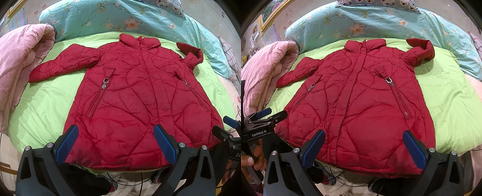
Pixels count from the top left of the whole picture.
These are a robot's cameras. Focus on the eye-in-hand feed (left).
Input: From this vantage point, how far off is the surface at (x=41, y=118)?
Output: 0.240m
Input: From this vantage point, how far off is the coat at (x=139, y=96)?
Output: 0.266m
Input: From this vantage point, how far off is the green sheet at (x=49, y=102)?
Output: 0.282m
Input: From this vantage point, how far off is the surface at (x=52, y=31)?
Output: 0.411m
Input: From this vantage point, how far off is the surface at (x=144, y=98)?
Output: 0.262m
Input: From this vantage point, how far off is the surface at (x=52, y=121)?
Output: 0.235m
